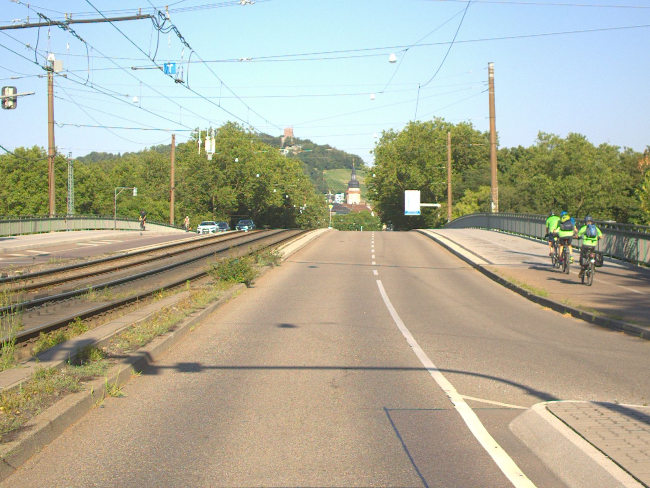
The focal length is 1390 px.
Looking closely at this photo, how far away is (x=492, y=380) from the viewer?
14.4m

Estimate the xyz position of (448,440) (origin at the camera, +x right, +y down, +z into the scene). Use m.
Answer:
(0.91, 1.45, 10.32)

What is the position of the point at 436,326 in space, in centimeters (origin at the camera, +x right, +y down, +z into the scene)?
(177, 131, 2211)

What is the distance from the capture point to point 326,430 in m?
10.8

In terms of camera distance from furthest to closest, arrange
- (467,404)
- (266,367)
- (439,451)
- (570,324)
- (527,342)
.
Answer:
1. (570,324)
2. (527,342)
3. (266,367)
4. (467,404)
5. (439,451)

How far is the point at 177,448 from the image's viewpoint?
992 centimetres

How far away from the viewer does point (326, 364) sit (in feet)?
52.2

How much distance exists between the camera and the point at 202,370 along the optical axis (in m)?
15.3

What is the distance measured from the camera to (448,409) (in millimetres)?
12233

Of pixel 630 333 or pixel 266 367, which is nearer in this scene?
pixel 266 367

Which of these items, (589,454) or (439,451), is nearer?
(589,454)

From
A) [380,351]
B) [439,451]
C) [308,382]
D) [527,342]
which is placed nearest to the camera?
[439,451]

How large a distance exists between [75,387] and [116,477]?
323 cm

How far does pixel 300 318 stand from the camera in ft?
77.8

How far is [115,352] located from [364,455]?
639cm

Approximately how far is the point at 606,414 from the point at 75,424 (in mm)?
4028

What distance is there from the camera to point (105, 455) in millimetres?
9513

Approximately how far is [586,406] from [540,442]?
2577mm

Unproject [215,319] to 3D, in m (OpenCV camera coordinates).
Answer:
(-1.78, 1.22, 22.48)

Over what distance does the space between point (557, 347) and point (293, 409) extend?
7227mm

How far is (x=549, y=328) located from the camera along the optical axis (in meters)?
21.7

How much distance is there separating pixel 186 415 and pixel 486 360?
19.1 ft

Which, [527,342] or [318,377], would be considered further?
[527,342]
